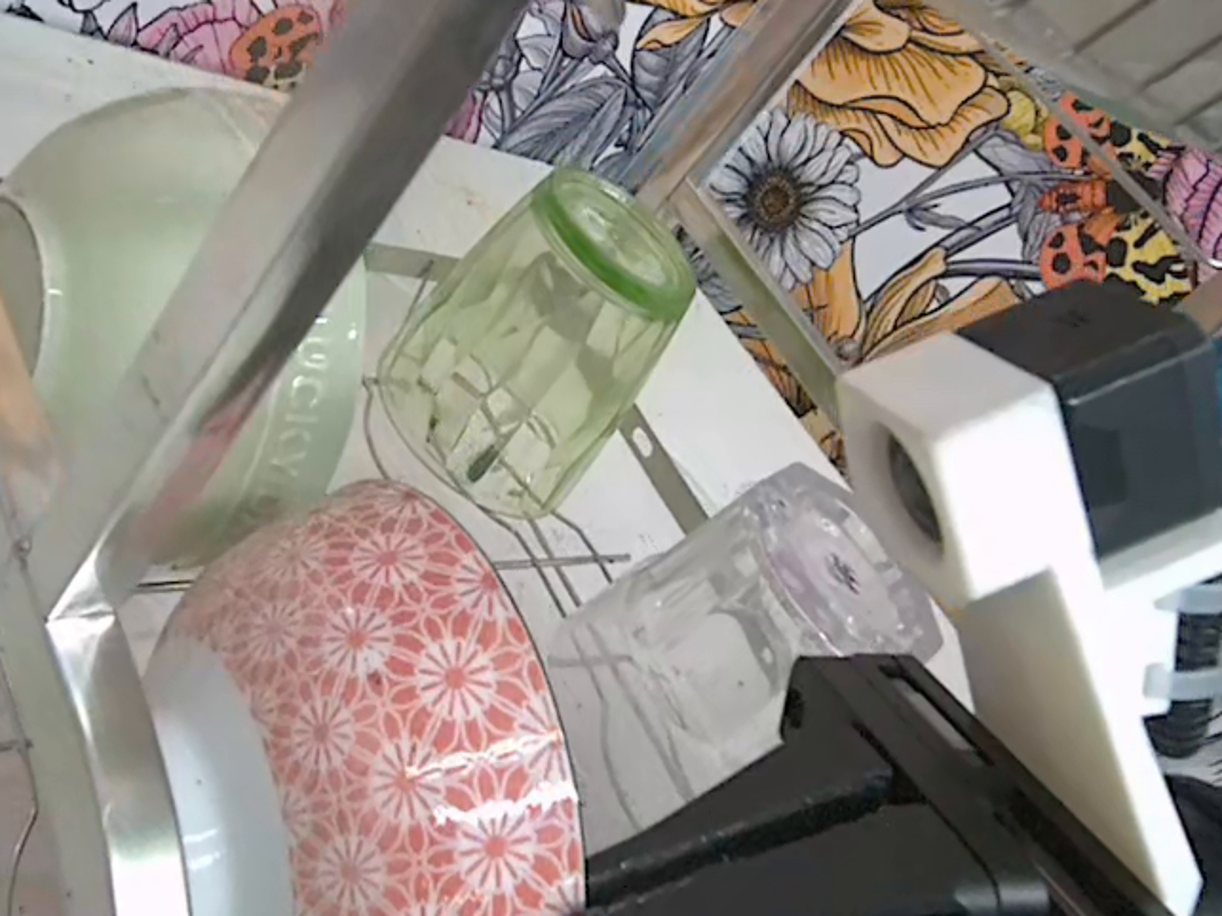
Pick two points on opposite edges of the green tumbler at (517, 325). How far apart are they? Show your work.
Actual size ≈ 7.6 cm
Opposite edges: (447, 273), (629, 408)
Size in the image = √((629 − 447)² + (408 − 273)²) = 227 px
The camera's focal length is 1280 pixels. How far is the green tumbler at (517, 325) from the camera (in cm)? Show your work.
Distance = focal length × actual size ÷ size in the image = 1280 × 7.6 ÷ 227 = 42.9 cm
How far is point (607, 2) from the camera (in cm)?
82.1
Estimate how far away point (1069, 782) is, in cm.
20.7
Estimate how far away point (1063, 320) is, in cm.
19.8
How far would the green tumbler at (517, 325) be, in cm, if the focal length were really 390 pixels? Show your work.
Distance = focal length × actual size ÷ size in the image = 390 × 7.6 ÷ 227 = 13.1 cm
